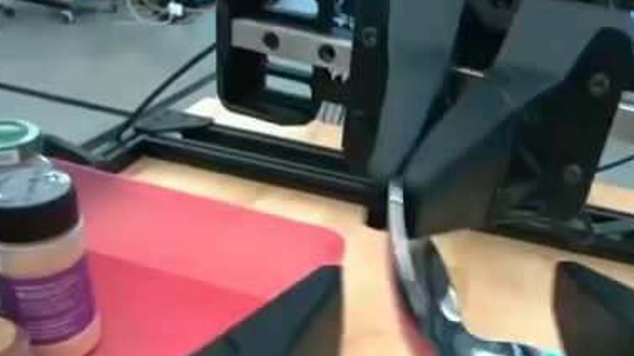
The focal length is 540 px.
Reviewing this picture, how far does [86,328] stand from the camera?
340 mm

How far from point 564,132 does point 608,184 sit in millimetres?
540

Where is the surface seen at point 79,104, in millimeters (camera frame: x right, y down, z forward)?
(-1145, -359, 2834)

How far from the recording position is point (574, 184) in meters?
0.14

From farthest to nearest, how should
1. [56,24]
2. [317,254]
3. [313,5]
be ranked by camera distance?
[56,24]
[317,254]
[313,5]

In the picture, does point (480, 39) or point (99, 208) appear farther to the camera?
point (99, 208)

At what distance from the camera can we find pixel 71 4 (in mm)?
4012

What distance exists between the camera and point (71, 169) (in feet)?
1.36

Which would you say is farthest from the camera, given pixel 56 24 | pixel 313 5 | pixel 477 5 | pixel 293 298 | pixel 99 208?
pixel 56 24

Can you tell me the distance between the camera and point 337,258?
366mm

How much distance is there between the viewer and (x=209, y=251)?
410 mm

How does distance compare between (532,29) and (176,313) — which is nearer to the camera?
(532,29)

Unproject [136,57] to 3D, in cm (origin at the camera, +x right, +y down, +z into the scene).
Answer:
(-109.2, -74.0, 352.1)

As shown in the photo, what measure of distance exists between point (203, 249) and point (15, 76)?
3.09m

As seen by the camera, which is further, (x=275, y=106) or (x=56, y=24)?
(x=56, y=24)

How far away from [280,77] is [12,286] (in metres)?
0.20

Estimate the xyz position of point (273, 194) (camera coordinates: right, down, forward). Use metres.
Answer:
(-0.040, 0.016, 0.539)

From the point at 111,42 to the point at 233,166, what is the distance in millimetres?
3489

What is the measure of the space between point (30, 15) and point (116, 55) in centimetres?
93.1

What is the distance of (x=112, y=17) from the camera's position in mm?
4192

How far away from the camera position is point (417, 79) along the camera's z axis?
0.12 meters

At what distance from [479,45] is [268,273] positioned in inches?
11.21

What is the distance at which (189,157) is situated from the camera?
57.3 cm
